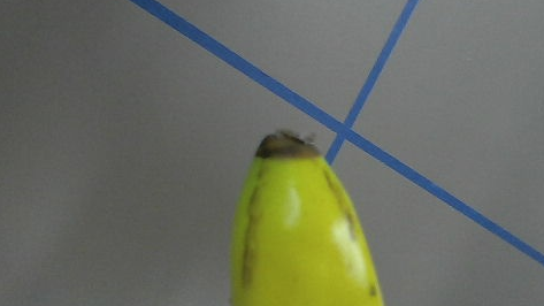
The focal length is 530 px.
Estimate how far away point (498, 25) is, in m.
0.532
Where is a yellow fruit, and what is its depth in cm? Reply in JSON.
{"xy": [306, 296], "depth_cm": 17.0}
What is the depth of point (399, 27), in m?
0.481
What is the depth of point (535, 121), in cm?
57.6
